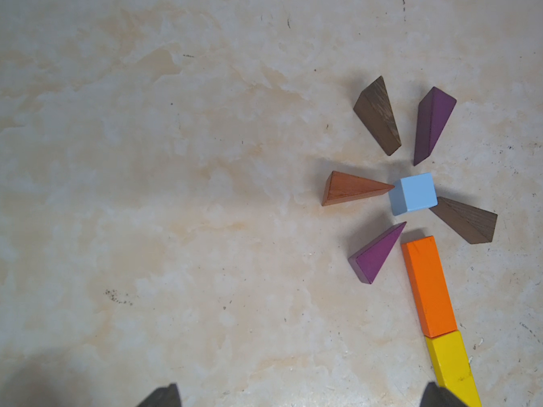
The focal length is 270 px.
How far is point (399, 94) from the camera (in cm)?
27.9
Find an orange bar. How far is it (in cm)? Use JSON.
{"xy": [429, 284], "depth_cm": 26.0}
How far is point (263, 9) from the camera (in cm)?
27.2
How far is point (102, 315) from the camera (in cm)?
24.9
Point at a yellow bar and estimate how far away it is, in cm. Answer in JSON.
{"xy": [451, 372], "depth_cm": 25.9}
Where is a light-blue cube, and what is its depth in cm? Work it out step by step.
Location: (414, 193)
Endpoints: (408, 177), (416, 210)
Size in the image = √((416 - 408)² + (210 - 177)²) = 34 px
True size ≈ 2.9 cm
Depth = focal length × true size / size in the image = 270 × 2.9 / 34 = 23.0 cm
